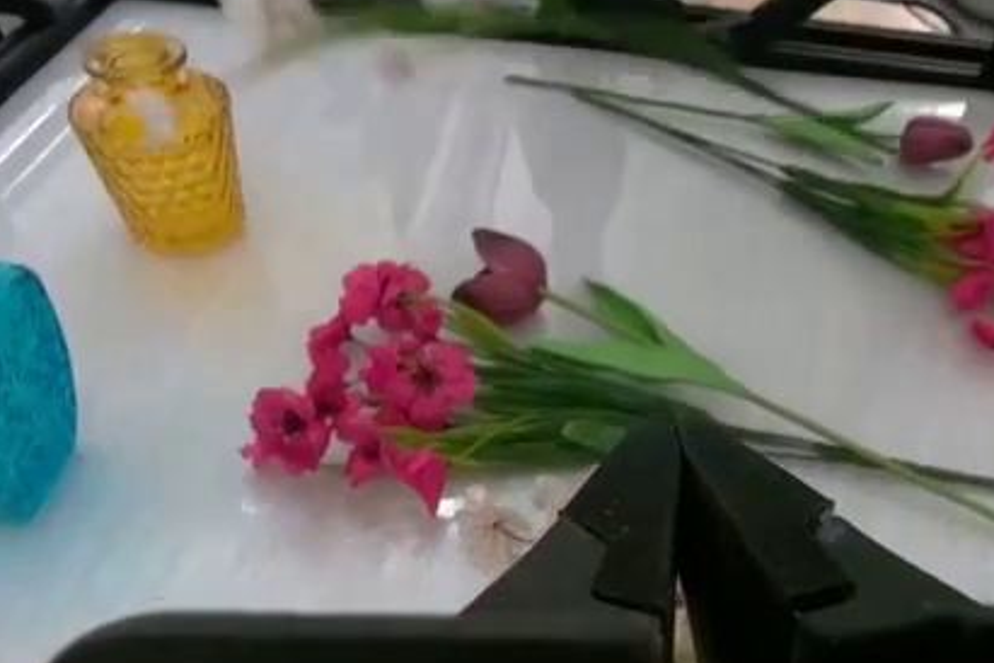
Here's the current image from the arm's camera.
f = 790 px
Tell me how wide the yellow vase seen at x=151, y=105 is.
around 7.4 cm
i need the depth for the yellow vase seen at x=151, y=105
around 38.6 cm
